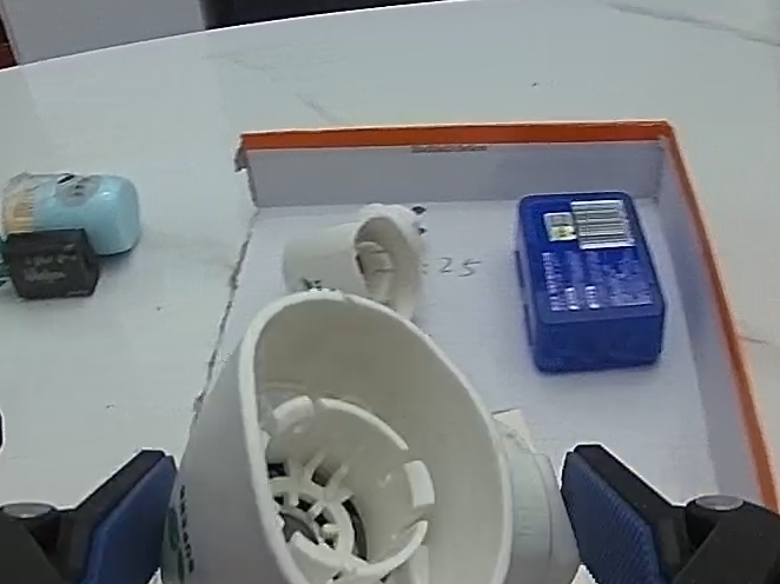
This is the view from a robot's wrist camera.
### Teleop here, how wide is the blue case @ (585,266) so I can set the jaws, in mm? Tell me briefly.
About 61 mm, judging by the image.

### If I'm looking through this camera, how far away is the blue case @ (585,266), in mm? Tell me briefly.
It's 383 mm away.

